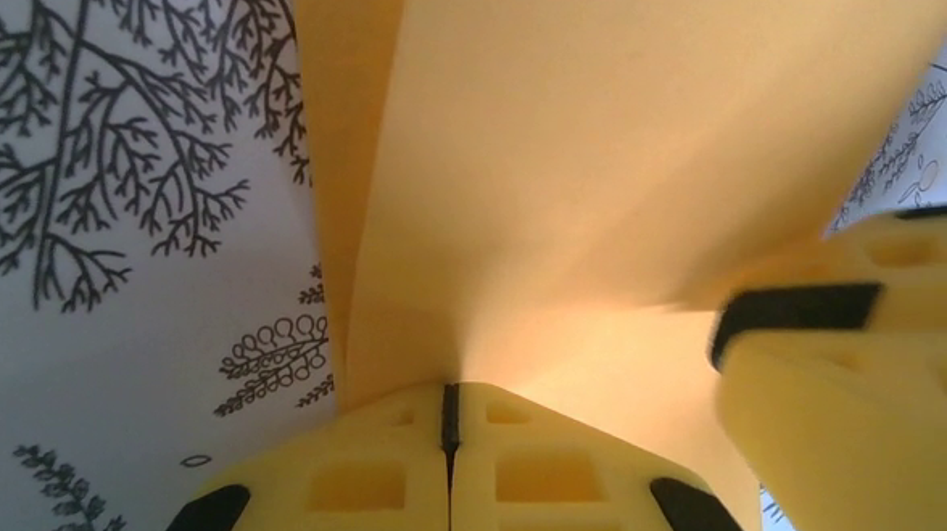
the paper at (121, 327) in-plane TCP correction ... Left 3.4 centimetres, up 3.0 centimetres.
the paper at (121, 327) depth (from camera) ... 6.5 centimetres.
